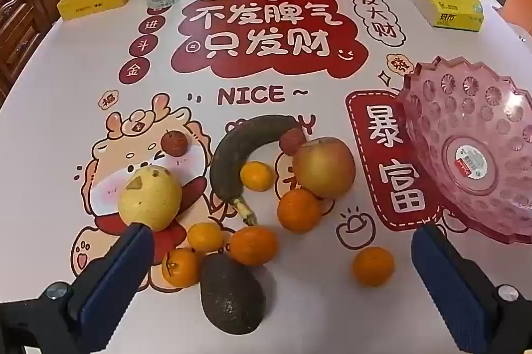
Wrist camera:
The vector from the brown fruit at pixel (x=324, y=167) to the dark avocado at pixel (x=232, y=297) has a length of 148 mm.
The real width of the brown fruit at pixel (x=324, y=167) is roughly 61 mm.
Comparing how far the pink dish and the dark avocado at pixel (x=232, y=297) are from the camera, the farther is the pink dish.
